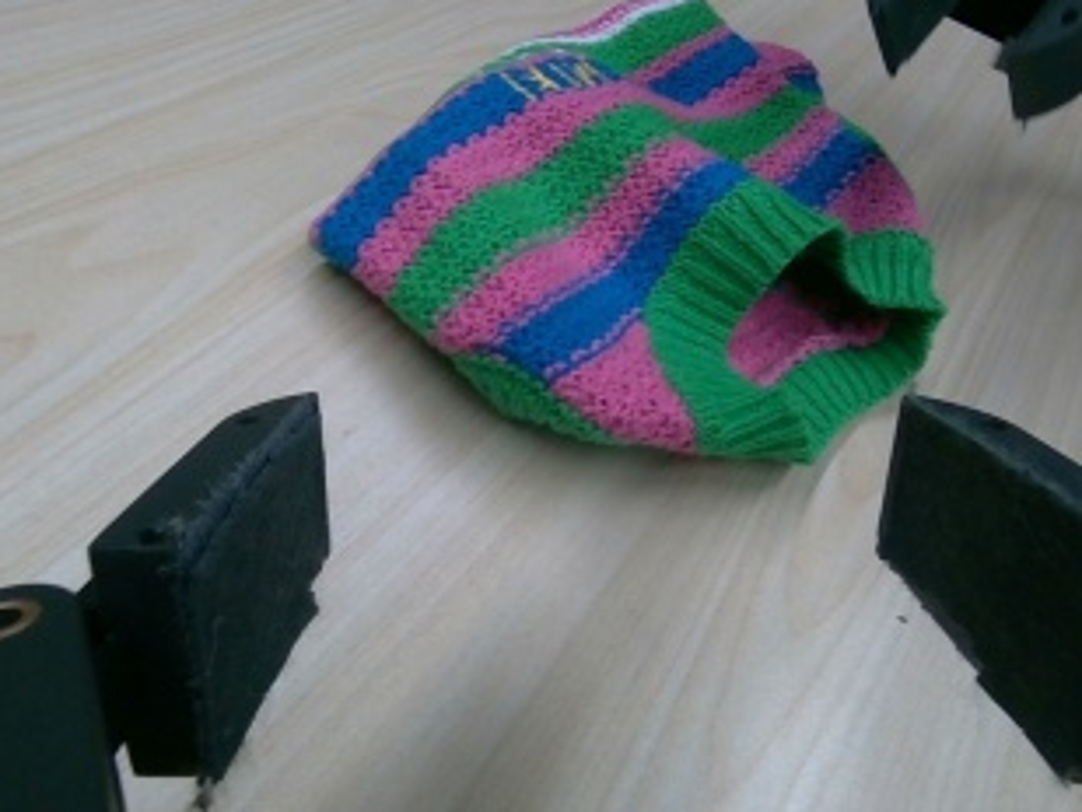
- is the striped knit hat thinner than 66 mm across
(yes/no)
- no
